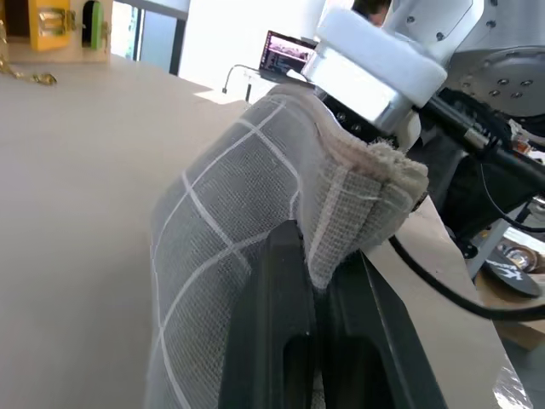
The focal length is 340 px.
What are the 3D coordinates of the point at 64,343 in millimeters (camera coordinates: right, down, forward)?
(-86, 57, 138)

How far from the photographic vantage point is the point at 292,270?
0.064 meters

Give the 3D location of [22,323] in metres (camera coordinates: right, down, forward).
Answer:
(-0.107, 0.050, 0.141)

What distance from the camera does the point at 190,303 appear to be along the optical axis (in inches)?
3.58

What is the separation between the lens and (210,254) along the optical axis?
0.332 ft

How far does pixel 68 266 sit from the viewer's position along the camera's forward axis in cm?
17.7

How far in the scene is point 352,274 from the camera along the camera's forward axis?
65mm

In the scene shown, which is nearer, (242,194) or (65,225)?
(242,194)

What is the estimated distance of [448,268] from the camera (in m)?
0.283

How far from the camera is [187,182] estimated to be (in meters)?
0.134

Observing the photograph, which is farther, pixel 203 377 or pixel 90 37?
pixel 90 37

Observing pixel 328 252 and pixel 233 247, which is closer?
pixel 328 252

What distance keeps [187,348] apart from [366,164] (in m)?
0.063

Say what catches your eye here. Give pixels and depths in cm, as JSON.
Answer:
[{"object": "grey plaid pouch", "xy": [246, 256], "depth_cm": 9.7}]

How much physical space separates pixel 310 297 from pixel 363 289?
1.0 centimetres

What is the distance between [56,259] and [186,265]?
0.389 ft

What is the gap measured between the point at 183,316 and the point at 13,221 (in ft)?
0.554

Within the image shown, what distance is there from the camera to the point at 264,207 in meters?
0.108
